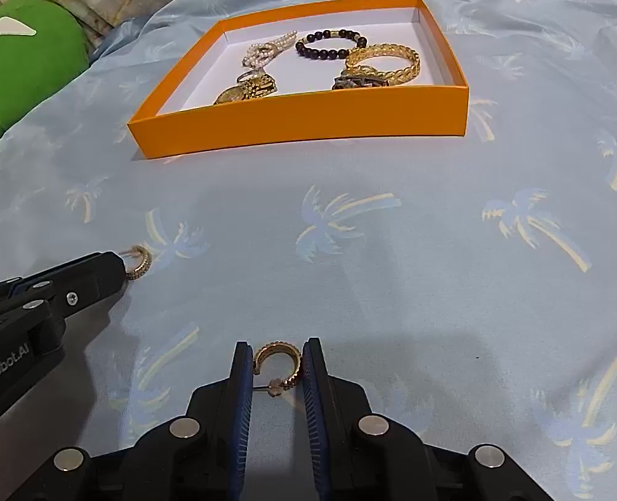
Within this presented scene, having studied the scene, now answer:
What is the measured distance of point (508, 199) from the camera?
0.160 m

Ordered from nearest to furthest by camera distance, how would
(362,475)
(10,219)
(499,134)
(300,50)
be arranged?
(362,475) < (499,134) < (10,219) < (300,50)

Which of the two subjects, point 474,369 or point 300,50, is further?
point 300,50

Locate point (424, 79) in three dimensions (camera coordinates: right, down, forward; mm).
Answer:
(84, -120, 241)

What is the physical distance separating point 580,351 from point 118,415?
0.173 m

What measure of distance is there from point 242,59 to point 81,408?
0.316 metres

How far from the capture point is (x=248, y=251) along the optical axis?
0.548 feet

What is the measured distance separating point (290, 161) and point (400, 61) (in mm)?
142

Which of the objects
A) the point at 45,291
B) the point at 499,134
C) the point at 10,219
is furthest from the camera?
the point at 10,219

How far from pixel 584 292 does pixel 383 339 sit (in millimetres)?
86

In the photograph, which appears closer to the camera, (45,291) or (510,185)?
(45,291)

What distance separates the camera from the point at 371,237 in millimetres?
160

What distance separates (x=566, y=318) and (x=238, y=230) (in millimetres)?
147

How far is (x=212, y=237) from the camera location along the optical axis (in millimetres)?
177

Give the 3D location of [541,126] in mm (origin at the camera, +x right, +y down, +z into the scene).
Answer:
(142, -76, 192)

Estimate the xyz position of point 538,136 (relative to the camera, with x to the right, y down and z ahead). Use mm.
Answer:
(134, -66, 186)

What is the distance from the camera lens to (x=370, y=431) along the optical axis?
7.5cm

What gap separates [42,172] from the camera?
0.272 metres

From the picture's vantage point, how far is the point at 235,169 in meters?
0.210

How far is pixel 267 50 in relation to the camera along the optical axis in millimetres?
308

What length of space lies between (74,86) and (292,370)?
461 millimetres

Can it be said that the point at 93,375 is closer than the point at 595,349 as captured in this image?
No

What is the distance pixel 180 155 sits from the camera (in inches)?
9.15
